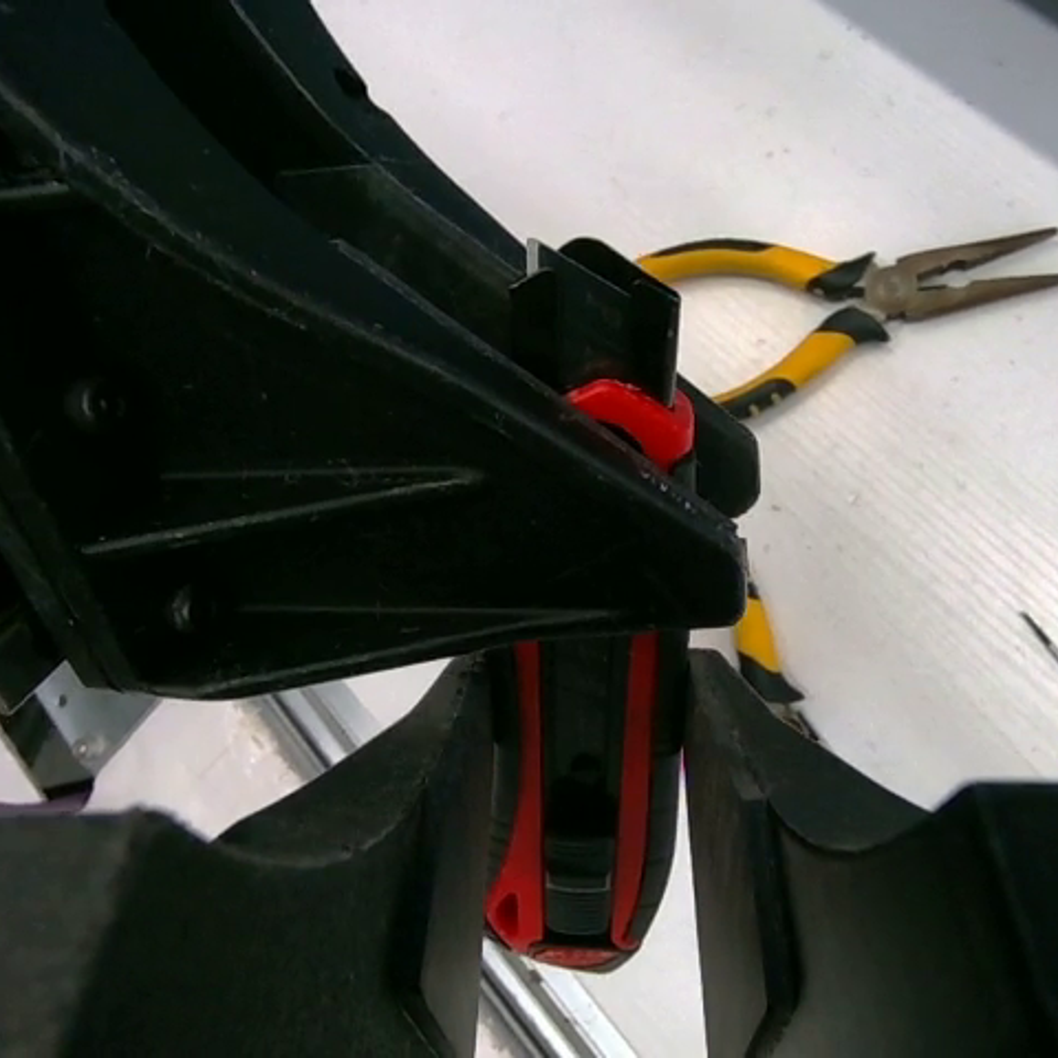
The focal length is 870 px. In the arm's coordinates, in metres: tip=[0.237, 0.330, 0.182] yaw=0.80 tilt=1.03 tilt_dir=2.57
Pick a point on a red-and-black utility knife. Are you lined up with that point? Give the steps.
Red-and-black utility knife: at (591, 710)
Going straight down, the gripper lands at: (587, 671)
Error right in the image ≈ 0.008 m
Error up in the image ≈ -0.006 m
Image right, in the arm's axes = (cos(yaw), sin(yaw)) = (cos(0.80), sin(0.80)) = (0.697, 0.717)
Image up, in the arm's axes = (-sin(yaw), cos(yaw)) = (-0.717, 0.697)
Move = error right × image right + error up × image up = 0.008 × (0.697, 0.717) + (-0.006) × (-0.717, 0.697) = (0.010, 0.002) m
New position = tip + move = (0.237, 0.330) + (0.010, 0.002) = (0.247, 0.332) m
Distance to move = √(0.010² + 0.002²) = 0.010 m
Lined up (within 0.02 m)? 0.010 < 0.02, so yes
